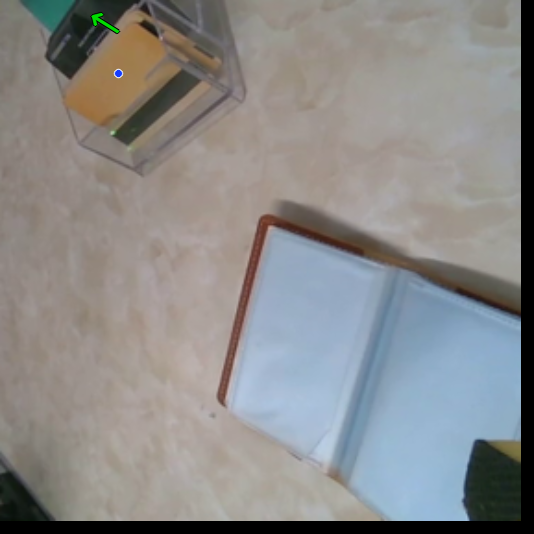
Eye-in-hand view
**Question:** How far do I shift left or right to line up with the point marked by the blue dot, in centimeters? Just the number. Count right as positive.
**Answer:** -4.0

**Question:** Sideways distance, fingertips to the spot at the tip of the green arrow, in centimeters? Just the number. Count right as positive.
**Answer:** -5.4

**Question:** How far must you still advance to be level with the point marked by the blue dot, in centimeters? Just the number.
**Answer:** 25.4

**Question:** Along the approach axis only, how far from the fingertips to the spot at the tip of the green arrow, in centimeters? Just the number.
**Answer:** 26.7

